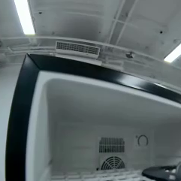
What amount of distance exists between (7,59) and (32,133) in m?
3.46

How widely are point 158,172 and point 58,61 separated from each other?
0.27m

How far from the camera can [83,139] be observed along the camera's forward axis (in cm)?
29.5

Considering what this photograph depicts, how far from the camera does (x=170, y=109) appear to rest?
19.0cm

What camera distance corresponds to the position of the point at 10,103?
2.47 metres

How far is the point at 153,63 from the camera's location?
2834 mm

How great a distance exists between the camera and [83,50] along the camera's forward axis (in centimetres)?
234.3

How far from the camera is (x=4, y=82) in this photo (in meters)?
2.65

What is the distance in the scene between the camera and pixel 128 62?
292.3 centimetres

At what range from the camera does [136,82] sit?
0.16m

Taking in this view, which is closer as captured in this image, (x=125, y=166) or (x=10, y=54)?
(x=125, y=166)

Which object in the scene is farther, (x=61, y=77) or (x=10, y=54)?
(x=10, y=54)

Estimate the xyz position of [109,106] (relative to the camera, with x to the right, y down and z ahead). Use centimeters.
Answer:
(3.4, 2.6, 19.3)

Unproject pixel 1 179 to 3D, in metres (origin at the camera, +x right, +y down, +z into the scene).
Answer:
(-2.167, 1.845, 1.722)

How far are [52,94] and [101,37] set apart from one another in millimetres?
2701

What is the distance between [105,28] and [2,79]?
2.69m

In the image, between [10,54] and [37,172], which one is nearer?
[37,172]

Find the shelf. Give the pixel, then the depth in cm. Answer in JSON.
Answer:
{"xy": [82, 180], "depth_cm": 17.8}
